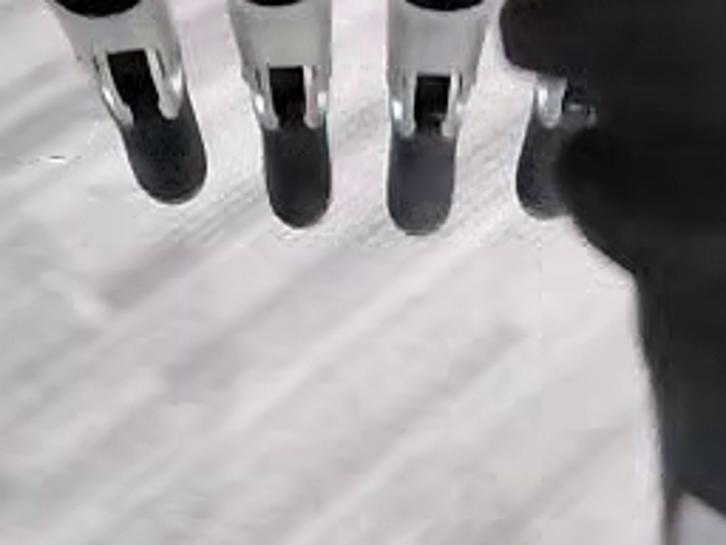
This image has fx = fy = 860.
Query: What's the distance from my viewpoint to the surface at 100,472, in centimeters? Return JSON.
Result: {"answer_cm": 52.1}
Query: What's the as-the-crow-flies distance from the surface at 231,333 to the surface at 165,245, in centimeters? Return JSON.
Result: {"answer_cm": 7.0}
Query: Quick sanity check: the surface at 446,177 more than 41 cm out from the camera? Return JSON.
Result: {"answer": false}
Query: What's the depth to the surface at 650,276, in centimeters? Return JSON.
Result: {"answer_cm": 6.5}
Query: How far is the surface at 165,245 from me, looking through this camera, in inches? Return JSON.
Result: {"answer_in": 22.5}
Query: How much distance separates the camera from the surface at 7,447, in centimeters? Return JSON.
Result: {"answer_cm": 51.3}
